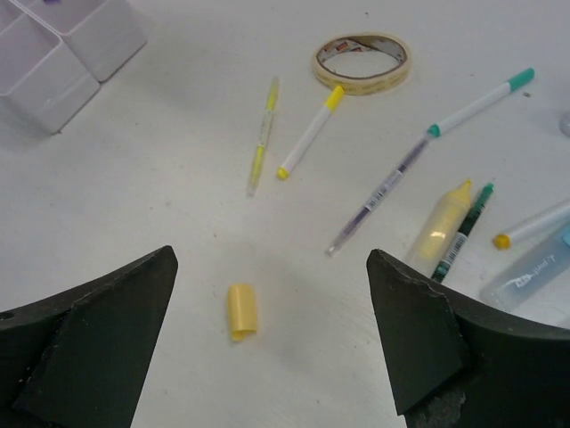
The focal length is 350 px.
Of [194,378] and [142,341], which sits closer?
[142,341]

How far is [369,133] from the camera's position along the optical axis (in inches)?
13.92

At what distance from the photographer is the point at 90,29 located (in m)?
0.408

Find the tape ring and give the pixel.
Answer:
(362, 62)

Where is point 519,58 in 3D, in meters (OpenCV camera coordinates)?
(0.244, -0.167, 0.359)

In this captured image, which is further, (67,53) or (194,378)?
(67,53)

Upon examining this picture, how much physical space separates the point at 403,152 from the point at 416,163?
1.6 cm

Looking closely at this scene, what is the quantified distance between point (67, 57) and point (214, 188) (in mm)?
242

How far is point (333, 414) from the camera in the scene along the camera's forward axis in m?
0.258

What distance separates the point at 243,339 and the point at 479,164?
0.864ft

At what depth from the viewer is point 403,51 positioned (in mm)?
369

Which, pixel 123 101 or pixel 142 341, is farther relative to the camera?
pixel 123 101

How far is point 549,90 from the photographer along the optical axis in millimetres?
338

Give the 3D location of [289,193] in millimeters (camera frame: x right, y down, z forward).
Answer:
(4, -26, 341)

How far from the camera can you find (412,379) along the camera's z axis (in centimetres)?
9.9

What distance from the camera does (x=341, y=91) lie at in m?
0.372

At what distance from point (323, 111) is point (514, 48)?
0.215 m

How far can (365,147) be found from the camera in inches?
13.68
